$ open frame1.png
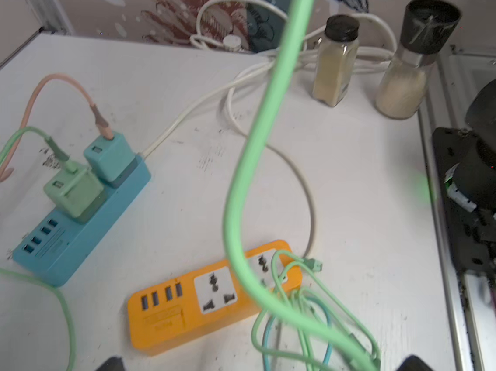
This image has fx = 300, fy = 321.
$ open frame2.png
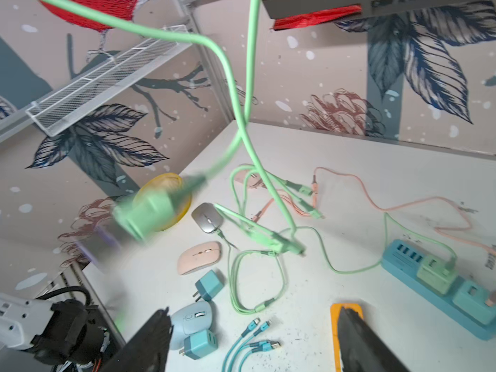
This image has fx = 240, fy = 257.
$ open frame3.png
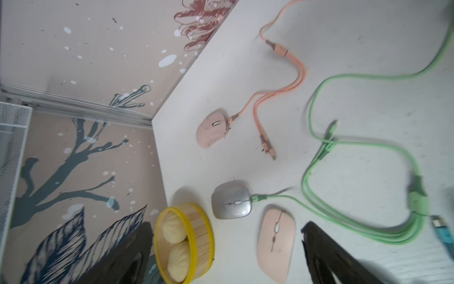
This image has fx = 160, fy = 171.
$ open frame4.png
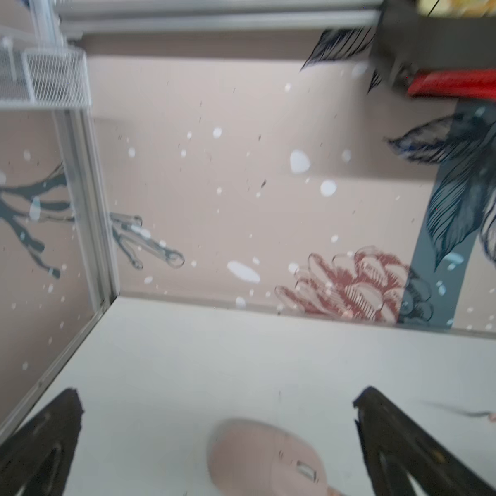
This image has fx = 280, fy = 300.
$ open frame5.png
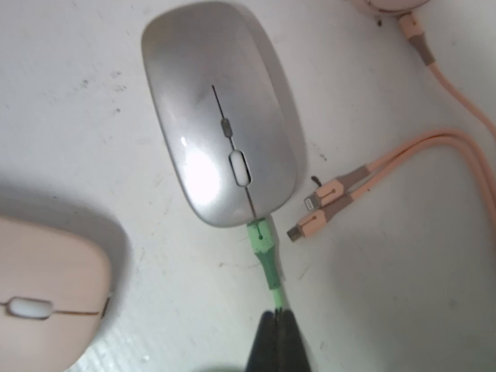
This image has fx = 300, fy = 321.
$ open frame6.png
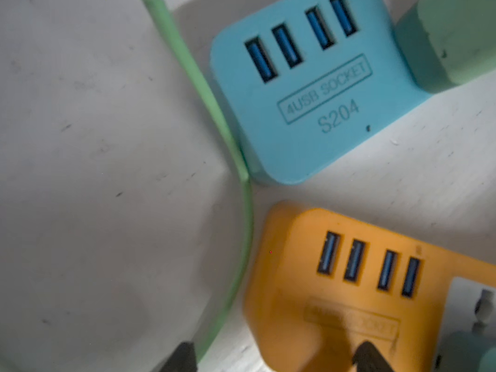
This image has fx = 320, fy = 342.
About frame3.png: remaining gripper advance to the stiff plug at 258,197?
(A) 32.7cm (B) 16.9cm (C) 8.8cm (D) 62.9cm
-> B
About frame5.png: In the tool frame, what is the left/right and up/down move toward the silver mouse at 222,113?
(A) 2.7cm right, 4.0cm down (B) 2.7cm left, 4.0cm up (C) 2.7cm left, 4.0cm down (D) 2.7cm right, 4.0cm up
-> B
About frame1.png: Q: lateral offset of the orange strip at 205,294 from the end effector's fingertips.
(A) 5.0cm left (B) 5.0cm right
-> A
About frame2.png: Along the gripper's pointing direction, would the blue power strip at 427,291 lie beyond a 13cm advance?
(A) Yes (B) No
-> A
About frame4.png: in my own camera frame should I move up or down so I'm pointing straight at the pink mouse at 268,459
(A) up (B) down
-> B
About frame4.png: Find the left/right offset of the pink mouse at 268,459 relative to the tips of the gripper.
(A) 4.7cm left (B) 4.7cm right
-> B
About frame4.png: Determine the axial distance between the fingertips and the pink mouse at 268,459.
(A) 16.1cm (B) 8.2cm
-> B
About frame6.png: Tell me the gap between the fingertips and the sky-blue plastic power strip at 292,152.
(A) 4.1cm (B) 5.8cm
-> B
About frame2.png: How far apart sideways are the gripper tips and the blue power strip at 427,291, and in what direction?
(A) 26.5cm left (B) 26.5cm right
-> B
